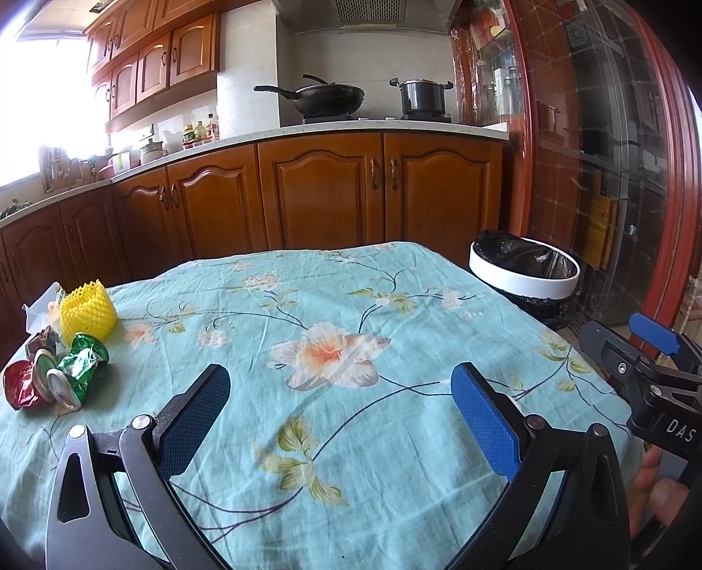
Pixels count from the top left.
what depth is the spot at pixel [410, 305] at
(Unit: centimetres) 31.1 centimetres
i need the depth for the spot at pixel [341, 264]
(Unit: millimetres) 441 millimetres
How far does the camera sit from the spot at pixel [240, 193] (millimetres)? 957 millimetres
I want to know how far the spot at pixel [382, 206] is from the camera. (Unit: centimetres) 92.4 centimetres
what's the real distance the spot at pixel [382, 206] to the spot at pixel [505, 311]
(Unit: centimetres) 72.2 centimetres
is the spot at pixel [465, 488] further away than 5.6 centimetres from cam yes
